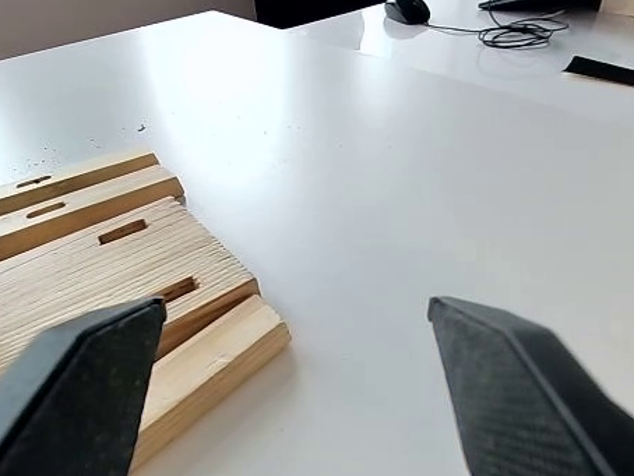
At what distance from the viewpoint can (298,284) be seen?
0.29 metres

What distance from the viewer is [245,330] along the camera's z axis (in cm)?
24.0

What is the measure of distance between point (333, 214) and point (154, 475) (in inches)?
9.14

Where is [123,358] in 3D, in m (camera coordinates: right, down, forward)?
(-0.038, 0.024, 0.081)

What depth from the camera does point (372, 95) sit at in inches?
21.98

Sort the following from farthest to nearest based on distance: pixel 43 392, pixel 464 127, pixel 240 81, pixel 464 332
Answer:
pixel 240 81
pixel 464 127
pixel 464 332
pixel 43 392

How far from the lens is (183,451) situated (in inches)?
7.94

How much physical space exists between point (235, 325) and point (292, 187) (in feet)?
0.60

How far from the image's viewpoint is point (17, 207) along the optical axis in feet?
1.24

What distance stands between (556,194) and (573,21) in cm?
56.2

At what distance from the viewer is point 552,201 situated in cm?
35.9

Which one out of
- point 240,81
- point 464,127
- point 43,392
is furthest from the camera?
point 240,81

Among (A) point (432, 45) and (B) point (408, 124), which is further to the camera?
(A) point (432, 45)

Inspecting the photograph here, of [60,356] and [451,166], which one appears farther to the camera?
[451,166]

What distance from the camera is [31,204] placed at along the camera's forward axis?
382 mm

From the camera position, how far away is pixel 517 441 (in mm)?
65

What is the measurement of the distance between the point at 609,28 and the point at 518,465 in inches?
34.33

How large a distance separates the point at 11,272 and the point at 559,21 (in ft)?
2.85

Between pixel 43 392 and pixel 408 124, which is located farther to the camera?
pixel 408 124

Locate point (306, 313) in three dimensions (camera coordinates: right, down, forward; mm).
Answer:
(-7, 49, 272)

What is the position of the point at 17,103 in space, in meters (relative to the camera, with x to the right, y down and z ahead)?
(-0.410, -0.182, 0.599)

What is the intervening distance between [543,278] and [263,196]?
235 millimetres

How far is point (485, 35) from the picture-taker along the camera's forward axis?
0.73 m
